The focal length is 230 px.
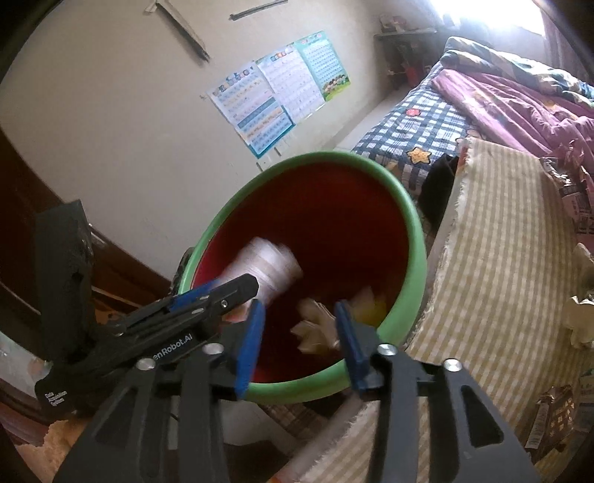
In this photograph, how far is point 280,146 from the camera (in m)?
1.473

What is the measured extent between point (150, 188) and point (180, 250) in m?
0.439

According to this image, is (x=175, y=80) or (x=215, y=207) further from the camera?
(x=215, y=207)

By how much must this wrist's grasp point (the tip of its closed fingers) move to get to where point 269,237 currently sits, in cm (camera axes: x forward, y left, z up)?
(17.6, 3.9, 5.4)

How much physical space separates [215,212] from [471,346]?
144.0cm

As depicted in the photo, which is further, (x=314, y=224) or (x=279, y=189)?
(x=314, y=224)

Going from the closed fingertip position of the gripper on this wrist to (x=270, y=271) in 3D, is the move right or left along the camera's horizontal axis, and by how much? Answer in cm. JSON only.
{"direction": "left", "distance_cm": 2.6}

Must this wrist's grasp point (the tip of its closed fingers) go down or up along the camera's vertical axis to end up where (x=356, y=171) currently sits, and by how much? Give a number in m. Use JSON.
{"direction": "up", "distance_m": 0.112}

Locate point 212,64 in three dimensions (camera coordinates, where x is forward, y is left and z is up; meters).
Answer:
(0.919, 0.496, 1.078)

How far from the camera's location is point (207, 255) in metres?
0.256

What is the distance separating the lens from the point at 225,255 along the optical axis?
27.6 centimetres

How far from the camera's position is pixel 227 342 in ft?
0.271

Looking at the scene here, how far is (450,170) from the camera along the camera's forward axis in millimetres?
505

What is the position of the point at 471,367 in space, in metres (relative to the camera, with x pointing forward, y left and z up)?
(0.115, -0.128, -0.086)

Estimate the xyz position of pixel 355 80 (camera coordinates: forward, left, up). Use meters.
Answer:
(1.625, -0.533, 1.566)

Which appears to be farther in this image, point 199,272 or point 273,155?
point 273,155

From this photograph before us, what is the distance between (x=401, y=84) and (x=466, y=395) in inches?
114.34

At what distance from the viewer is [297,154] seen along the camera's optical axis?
1.589m

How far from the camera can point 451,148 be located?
0.627 metres

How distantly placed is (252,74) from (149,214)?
1.056 metres

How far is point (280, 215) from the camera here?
0.950 ft

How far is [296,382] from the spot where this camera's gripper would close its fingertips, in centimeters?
4.2

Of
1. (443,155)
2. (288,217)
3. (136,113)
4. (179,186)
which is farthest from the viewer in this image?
(179,186)

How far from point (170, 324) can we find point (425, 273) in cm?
15.4

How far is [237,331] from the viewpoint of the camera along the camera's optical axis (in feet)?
0.294

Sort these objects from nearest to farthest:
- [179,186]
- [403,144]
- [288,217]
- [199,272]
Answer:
1. [199,272]
2. [288,217]
3. [403,144]
4. [179,186]

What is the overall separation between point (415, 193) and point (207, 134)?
112.6cm
